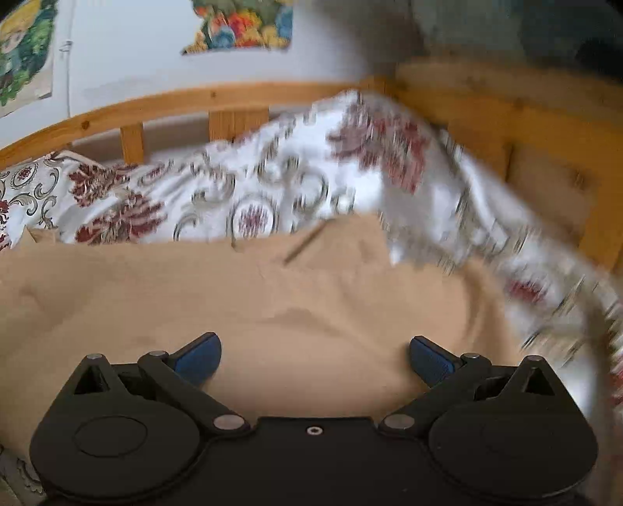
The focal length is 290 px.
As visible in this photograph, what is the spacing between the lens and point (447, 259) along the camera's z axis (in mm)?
252

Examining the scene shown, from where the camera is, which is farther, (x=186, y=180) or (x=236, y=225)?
(x=186, y=180)

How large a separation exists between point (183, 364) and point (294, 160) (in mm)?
326

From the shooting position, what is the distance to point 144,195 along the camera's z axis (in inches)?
15.04

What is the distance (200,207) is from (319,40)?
48.2 cm

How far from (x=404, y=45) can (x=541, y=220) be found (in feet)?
1.793

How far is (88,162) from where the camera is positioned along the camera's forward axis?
44.1 cm

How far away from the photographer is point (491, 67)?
0.934 feet

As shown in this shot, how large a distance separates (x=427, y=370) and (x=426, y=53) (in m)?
0.565

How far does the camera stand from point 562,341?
0.126 metres

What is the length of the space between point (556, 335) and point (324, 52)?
2.172ft

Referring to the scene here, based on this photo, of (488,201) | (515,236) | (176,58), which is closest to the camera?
(515,236)

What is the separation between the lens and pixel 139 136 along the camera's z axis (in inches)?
18.10

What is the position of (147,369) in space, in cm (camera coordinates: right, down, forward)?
(-5.1, 3.0, 7.4)

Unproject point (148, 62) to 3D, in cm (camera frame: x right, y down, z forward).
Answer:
(-36.5, -44.4, 43.0)

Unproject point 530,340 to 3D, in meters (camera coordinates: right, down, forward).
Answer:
(0.128, 0.043, 0.138)

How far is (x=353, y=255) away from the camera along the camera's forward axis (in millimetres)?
219

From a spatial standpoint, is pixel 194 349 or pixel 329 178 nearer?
pixel 194 349

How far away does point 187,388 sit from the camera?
6.8 centimetres

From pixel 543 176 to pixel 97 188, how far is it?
70.3 centimetres

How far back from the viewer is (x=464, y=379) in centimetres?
7.2

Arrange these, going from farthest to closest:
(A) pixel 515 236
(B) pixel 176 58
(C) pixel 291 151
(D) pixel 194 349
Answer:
(B) pixel 176 58 > (C) pixel 291 151 > (A) pixel 515 236 > (D) pixel 194 349

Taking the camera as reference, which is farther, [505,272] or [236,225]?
[236,225]
